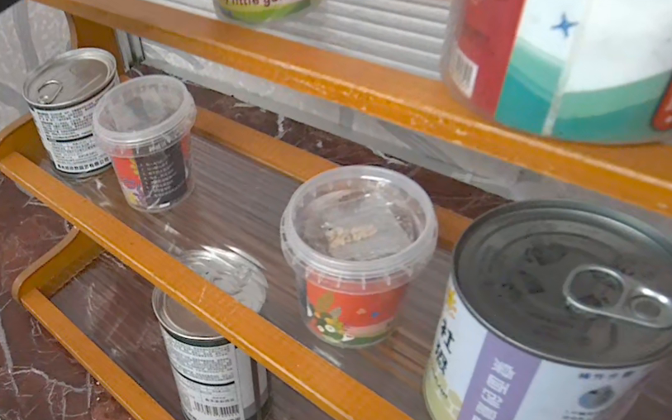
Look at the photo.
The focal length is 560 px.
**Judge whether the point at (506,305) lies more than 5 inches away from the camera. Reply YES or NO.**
YES

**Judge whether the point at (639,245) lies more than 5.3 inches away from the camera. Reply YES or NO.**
YES

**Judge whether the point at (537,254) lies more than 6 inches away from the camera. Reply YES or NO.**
YES

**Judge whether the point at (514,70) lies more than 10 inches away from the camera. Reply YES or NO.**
NO

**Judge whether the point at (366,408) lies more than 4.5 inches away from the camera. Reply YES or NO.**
YES

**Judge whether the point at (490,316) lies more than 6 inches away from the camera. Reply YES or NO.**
YES

